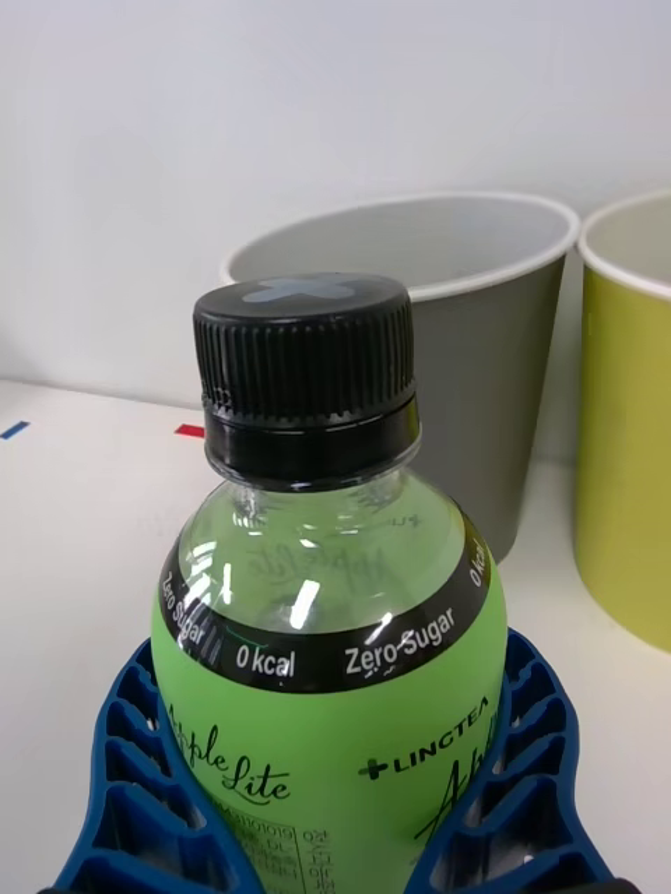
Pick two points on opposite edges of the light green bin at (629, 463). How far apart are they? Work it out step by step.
Actual size ≈ 26.3 cm
Edge pixels: (622, 201), (622, 625)
Size in the image = 625 - 201 = 424 px
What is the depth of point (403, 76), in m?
0.37
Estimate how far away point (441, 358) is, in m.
0.27
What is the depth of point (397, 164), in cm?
40.5
